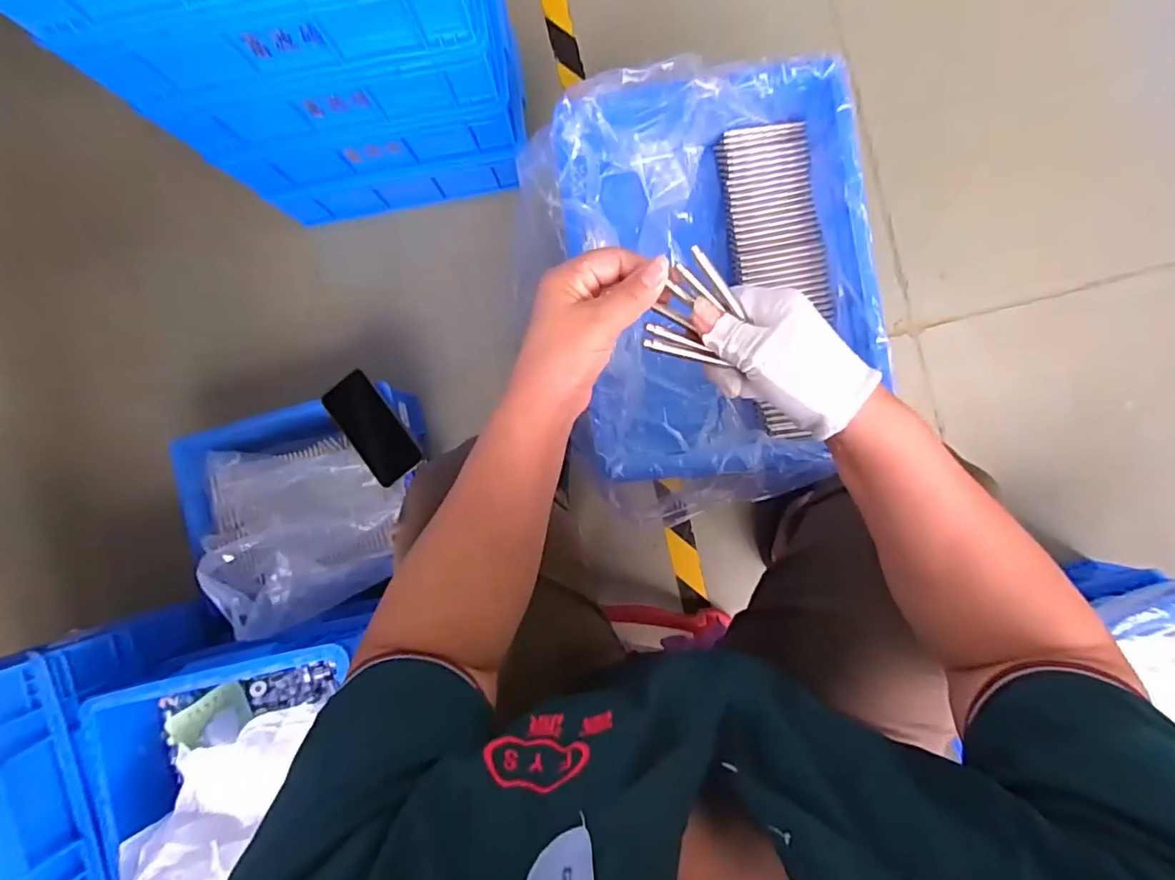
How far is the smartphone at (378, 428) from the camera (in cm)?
76.8
